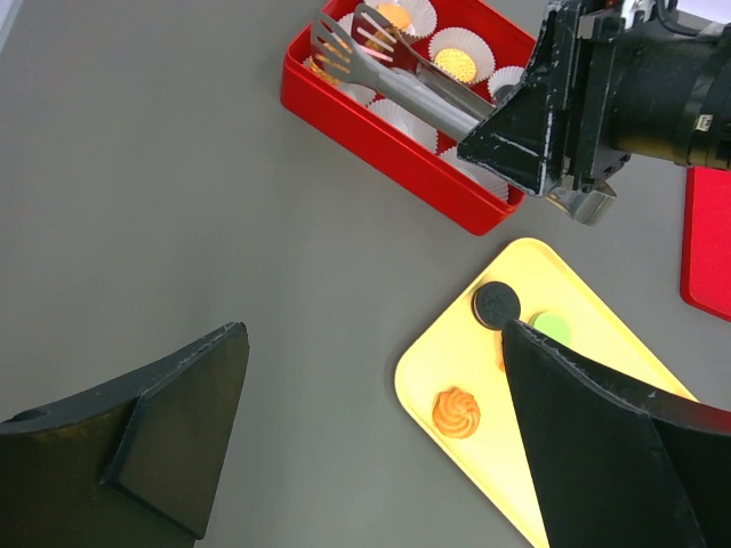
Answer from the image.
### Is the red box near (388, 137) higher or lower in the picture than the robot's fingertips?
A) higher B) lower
A

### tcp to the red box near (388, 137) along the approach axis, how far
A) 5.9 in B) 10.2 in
B

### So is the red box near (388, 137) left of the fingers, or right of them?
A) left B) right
B

